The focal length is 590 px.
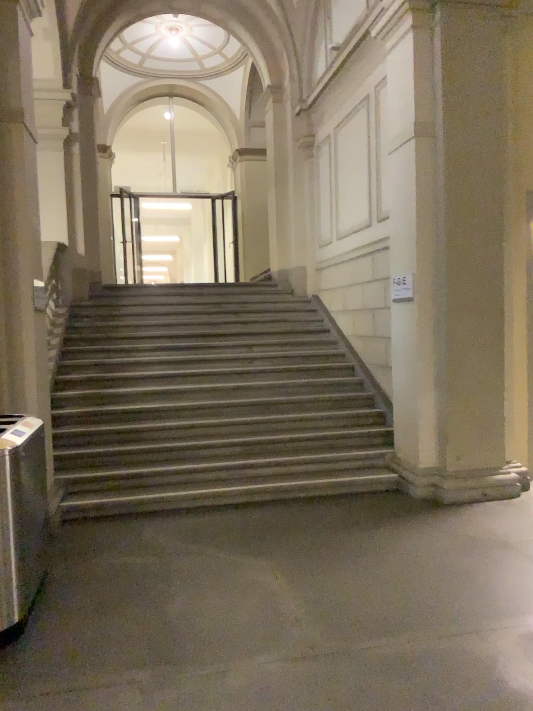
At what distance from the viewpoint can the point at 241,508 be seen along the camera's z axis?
16.0 feet

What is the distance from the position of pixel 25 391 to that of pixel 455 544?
3.32 m

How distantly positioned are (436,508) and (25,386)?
3365mm

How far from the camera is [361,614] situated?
3.13 m

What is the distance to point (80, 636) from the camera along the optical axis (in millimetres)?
2986

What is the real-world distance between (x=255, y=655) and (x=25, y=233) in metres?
3.40

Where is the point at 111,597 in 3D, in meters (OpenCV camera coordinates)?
(-0.90, 1.40, 3.40)

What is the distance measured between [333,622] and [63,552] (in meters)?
2.01

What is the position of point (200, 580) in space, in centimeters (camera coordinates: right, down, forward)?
(-41, 137, 357)

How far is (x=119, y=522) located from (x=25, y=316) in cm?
174

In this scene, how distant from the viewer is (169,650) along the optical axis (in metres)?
2.85

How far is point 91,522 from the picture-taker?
15.2ft

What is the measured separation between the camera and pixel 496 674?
258 cm

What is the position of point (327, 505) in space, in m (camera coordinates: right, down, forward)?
(0.50, 1.26, 4.92)

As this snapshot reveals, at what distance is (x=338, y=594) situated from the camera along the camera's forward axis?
3355 millimetres

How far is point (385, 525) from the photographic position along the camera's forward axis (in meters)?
4.42

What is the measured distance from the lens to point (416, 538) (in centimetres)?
412
